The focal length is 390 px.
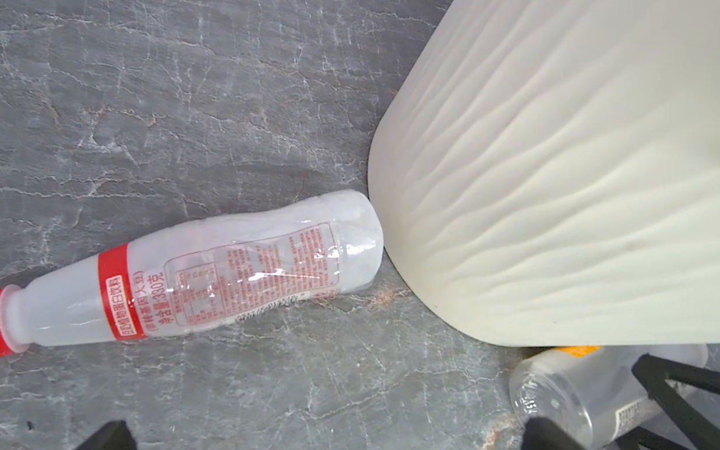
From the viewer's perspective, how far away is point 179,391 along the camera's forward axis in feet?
0.688

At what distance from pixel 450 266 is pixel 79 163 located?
23.4 cm

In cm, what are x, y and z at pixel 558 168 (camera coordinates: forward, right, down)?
(16.2, 7.6, -2.1)

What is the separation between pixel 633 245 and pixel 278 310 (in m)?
0.183

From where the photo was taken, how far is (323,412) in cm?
23.8

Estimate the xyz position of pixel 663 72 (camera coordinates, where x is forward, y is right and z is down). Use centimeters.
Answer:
(12.4, 8.8, -4.2)

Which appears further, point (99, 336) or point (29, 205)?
point (29, 205)

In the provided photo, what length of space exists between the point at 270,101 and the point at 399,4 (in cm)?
17.9

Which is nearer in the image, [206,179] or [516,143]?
[516,143]

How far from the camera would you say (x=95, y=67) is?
24.6cm

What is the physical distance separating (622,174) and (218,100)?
0.243 m

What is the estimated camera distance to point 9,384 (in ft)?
0.590

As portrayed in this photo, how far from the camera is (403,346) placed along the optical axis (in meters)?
0.273

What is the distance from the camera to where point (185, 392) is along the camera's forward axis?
0.211m

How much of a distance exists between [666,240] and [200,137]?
0.252m

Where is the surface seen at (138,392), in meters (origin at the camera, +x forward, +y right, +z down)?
(0.201, -0.121, 0.085)

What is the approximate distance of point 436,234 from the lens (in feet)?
0.785

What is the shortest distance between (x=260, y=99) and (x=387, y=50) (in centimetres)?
13.3

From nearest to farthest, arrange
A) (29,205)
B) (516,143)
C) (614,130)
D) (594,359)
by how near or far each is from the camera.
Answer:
1. (614,130)
2. (516,143)
3. (29,205)
4. (594,359)

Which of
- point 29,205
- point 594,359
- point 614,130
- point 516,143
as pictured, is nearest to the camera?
point 614,130

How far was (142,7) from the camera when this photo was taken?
275 millimetres

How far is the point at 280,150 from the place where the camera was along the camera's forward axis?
0.927ft

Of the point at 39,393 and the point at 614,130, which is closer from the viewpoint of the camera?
the point at 614,130
